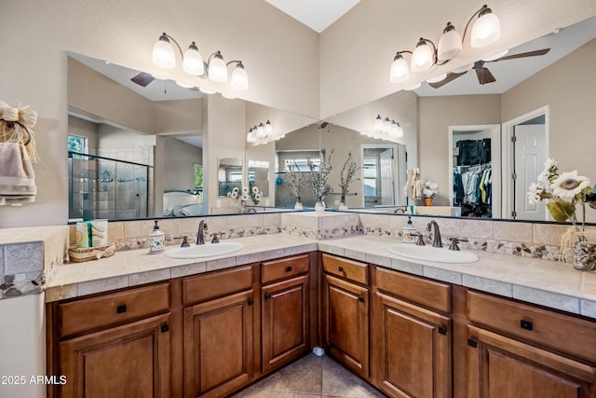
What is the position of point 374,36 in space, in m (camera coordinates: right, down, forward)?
(0.68, -1.43, 2.25)

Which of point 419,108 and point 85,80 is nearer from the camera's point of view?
point 85,80

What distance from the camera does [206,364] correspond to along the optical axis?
1.40 m

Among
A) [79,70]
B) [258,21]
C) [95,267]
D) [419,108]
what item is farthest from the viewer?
[258,21]

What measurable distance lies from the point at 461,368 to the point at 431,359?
131 mm

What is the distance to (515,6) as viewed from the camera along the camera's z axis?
144cm

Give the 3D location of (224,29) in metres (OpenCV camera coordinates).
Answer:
(-0.60, -1.40, 2.12)

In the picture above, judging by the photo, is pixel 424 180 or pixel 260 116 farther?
pixel 260 116

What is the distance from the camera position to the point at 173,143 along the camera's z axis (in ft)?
6.17

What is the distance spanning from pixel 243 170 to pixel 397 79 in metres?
1.46

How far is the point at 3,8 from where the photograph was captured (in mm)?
1342

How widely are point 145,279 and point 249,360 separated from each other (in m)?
0.83

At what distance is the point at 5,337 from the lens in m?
0.92

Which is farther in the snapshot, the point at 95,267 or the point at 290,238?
the point at 290,238

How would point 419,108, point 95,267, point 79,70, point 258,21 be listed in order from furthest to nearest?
point 258,21 > point 419,108 > point 79,70 > point 95,267

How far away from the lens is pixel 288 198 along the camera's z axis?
2.59 metres

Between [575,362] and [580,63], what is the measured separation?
1370mm

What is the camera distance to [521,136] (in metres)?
1.47

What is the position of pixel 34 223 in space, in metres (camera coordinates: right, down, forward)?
(-1.43, 0.13, 1.39)

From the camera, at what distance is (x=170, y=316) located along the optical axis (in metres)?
1.29

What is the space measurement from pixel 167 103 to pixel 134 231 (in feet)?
3.02

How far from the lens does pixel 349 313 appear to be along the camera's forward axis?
169 centimetres

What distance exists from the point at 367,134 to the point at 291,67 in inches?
41.0
